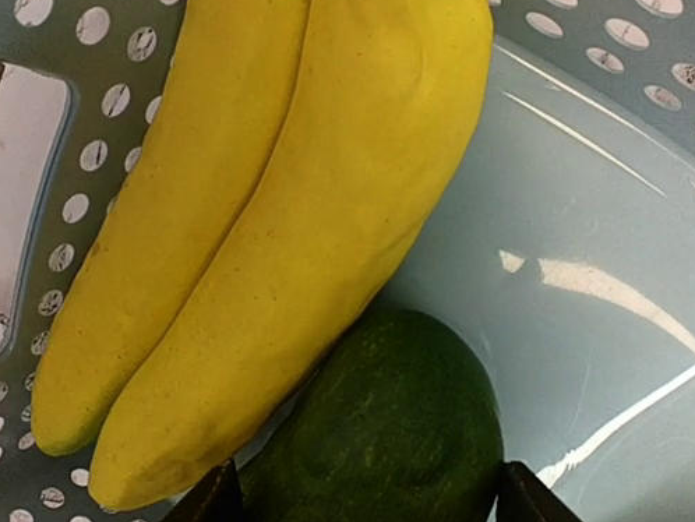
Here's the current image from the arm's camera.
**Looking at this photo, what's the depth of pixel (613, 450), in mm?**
111

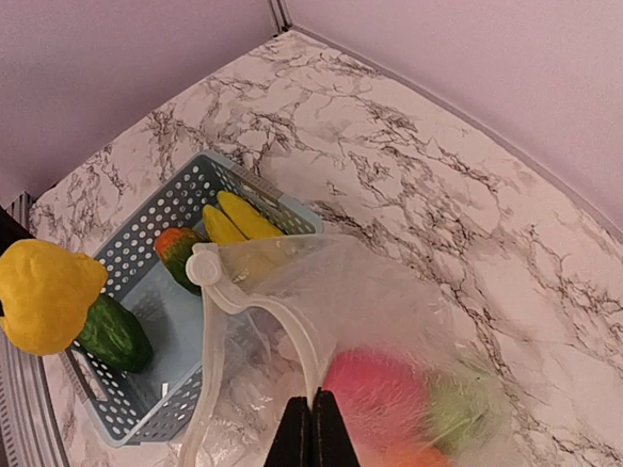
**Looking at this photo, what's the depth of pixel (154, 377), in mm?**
374

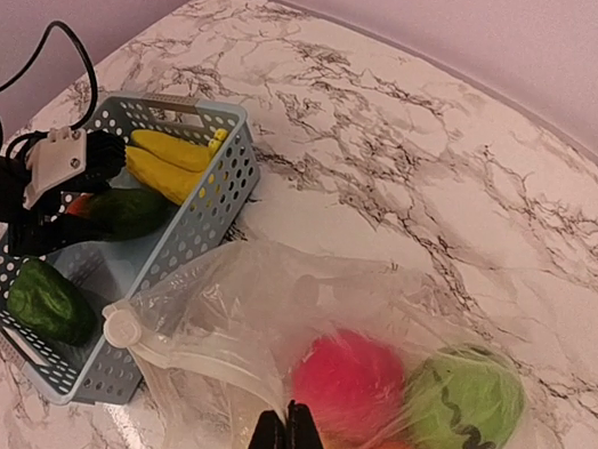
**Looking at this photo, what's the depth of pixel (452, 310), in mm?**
298

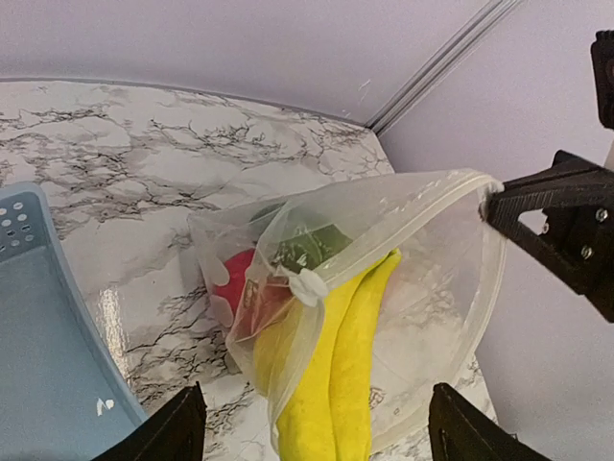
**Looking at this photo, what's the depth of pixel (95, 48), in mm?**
322

